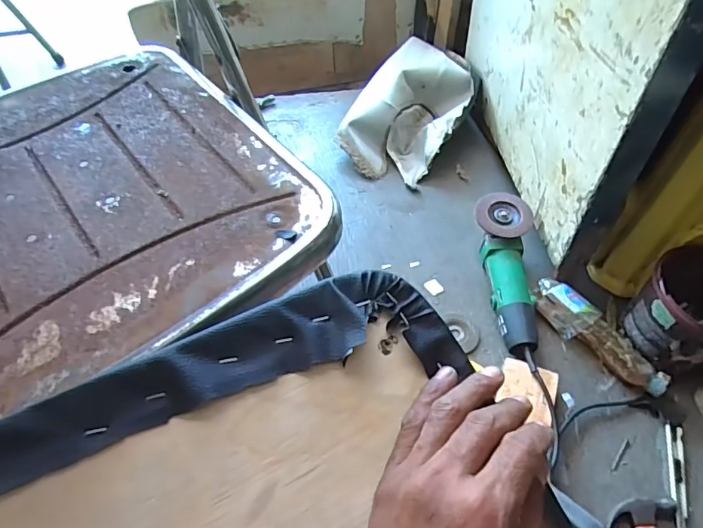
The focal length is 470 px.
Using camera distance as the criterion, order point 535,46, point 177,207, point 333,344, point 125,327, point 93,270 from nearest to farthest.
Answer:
point 333,344
point 125,327
point 93,270
point 177,207
point 535,46

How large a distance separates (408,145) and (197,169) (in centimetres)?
68.2

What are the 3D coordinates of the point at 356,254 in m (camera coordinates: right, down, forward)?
(0.009, -0.017, 0.872)

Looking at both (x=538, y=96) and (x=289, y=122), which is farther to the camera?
(x=289, y=122)

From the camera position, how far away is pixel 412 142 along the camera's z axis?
103.1 centimetres

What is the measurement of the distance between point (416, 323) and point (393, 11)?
123.7cm

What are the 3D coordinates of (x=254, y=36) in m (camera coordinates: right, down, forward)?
(-0.258, -0.605, 1.259)

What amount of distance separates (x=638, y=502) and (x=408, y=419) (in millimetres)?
507

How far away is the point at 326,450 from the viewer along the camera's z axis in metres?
0.27

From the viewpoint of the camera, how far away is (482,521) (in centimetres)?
21.0

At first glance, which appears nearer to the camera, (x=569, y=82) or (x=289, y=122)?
(x=569, y=82)

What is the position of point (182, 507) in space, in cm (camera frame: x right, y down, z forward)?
(-8.9, 12.8, 24.9)

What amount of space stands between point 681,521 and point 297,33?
1.32m

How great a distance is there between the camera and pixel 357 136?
3.236 ft

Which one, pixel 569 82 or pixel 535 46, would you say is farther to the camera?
pixel 535 46

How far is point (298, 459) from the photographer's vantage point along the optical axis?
10.49 inches

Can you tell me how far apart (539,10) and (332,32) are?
0.74m

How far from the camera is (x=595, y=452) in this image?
0.66 m

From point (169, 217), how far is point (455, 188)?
0.68 m

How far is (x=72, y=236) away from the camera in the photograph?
380 mm

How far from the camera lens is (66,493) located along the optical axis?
0.24 m

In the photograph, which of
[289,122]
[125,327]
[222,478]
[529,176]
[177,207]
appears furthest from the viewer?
[289,122]

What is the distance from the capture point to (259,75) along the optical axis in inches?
52.10
